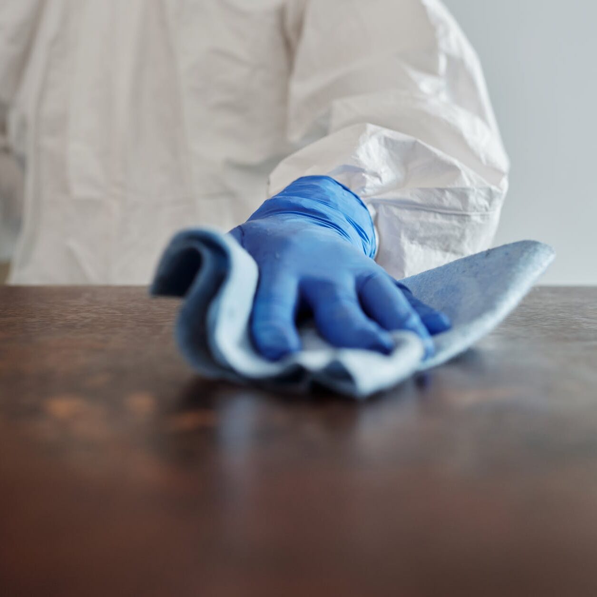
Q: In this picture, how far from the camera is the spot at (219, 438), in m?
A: About 0.477 m
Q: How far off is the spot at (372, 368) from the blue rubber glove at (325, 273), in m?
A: About 0.116 m
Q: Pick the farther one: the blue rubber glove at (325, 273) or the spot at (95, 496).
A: The blue rubber glove at (325, 273)
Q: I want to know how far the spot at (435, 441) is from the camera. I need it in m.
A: About 0.472 m
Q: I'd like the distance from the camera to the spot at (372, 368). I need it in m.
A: About 0.504 m
